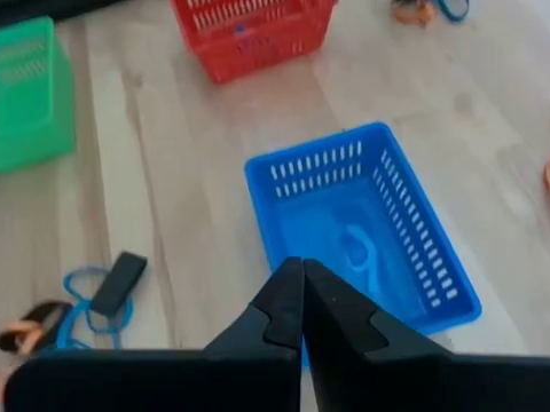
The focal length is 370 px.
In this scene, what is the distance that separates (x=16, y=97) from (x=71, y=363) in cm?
50.0

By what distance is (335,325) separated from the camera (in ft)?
0.230

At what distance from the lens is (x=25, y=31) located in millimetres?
391

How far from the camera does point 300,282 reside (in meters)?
0.086

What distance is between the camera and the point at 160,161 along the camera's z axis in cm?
36.2

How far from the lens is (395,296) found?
27.9 centimetres

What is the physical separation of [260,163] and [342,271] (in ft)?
0.348

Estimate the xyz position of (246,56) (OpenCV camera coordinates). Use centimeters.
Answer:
(-2.8, -15.0, 37.3)

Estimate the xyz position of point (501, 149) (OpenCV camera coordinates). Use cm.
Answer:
(19.8, -4.9, 32.6)

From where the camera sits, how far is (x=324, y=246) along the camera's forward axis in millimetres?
303

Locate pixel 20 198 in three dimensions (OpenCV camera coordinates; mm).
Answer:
(-253, -7, 362)

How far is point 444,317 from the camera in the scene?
0.755 ft

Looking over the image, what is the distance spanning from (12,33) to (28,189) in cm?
17.3

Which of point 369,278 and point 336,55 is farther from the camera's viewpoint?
point 336,55

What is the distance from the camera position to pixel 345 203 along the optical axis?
1.040 feet

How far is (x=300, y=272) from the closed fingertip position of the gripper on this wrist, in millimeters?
18

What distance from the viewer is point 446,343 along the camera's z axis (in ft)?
0.862

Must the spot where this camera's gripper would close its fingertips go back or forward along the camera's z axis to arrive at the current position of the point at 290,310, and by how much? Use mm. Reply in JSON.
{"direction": "back", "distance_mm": 38}

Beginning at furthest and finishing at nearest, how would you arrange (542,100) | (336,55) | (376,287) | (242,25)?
(242,25) → (336,55) → (542,100) → (376,287)

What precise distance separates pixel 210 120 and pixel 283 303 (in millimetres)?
329

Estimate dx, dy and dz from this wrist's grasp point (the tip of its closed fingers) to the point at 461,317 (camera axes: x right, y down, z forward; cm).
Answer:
(9.9, 4.5, 10.6)

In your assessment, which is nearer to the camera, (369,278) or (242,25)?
(369,278)

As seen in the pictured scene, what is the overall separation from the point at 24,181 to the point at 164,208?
159 millimetres

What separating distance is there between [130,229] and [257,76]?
20.5 centimetres

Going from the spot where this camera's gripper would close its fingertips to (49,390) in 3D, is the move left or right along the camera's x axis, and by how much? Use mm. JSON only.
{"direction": "left", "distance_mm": 31}

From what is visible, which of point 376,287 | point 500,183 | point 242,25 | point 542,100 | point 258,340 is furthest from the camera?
point 242,25
